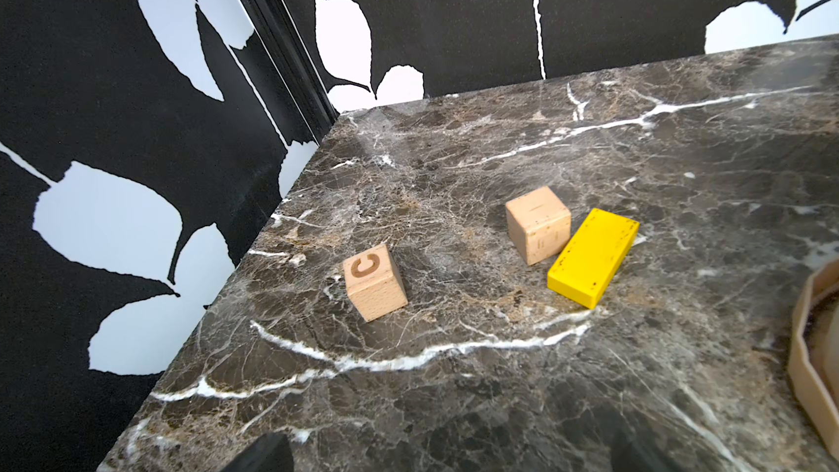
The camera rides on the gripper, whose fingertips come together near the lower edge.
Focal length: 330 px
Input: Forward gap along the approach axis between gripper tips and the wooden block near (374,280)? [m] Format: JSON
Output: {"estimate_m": 0.106}
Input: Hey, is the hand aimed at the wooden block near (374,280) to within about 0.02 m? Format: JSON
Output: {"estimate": false}
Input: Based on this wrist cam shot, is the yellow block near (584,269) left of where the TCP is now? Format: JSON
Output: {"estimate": false}
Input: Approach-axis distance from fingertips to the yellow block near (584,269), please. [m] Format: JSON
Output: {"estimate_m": 0.099}
